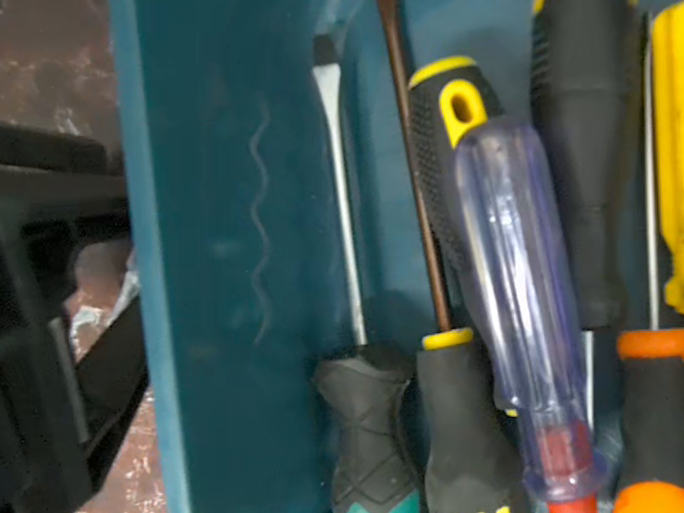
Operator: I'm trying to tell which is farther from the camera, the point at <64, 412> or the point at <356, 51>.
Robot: point at <356, 51>
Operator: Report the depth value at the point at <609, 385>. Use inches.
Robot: 6.2
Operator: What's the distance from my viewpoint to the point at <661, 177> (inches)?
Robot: 5.6
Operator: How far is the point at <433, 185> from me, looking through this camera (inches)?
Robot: 6.1
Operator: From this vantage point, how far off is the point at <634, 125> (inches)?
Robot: 5.6
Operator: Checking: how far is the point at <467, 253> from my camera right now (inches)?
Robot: 5.9
